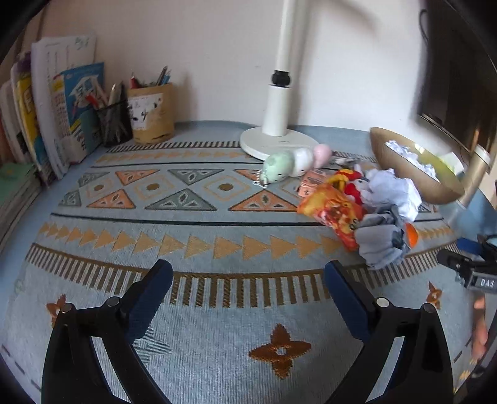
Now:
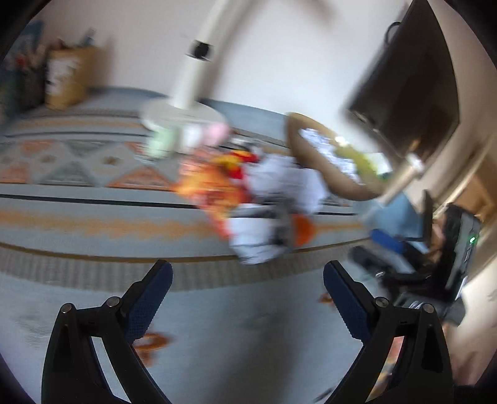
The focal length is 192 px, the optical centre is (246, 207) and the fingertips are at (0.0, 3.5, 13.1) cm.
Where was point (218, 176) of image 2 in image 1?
[338, 193]
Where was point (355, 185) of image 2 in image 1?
[442, 188]
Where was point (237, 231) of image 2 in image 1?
[365, 240]
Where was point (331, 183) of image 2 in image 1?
[421, 190]
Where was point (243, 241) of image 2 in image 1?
[370, 249]
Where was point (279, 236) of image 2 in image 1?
[400, 240]
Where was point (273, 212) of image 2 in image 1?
[392, 219]
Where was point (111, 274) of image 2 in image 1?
[254, 289]
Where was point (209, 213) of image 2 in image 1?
[334, 228]
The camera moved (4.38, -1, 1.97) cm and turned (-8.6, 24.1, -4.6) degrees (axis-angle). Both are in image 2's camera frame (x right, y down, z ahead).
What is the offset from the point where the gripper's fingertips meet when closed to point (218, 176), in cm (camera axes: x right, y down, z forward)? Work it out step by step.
Same point in image 1: (338, 193)
Lens distortion: too large to triangulate
Estimated depth: about 19.4 cm
Right of the camera: about -2.9 cm
Down from the camera: about -3.3 cm
From the fingertips = (right, down, depth) - fingertips = (-2.9, -3.3, 19.4) - (0.0, 3.5, 13.1) = (-2.9, -6.8, 6.3) cm
Between the fingers? no
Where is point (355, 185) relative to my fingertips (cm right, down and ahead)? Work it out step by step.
Same point in image 1: (442, 188)
Lens distortion: too large to triangulate
Estimated depth: about 26.5 cm
Right of the camera: about 17.3 cm
Down from the camera: about -3.5 cm
From the fingertips = (right, down, depth) - fingertips = (17.3, -3.5, 26.5) - (0.0, 3.5, 13.1) = (17.3, -7.0, 13.4) cm
Between the fingers? no
